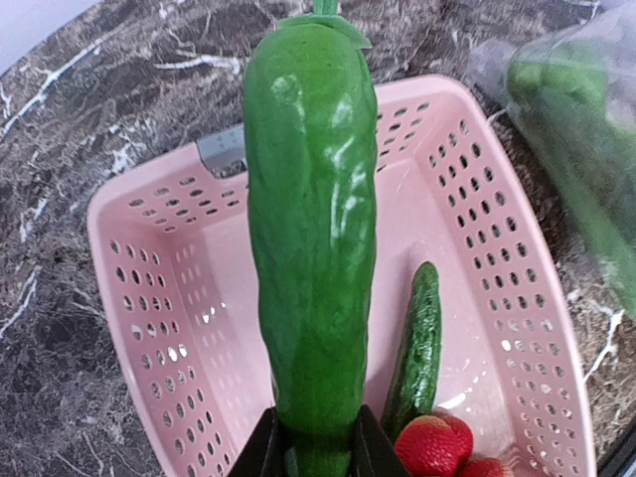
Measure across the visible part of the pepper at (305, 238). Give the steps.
True size ≈ 2.6 cm
Edges: (251, 238), (375, 238)
Size in the image = 375 − 251 = 124 px
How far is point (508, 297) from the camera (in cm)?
17.9
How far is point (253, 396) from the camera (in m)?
0.205
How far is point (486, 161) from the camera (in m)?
0.162
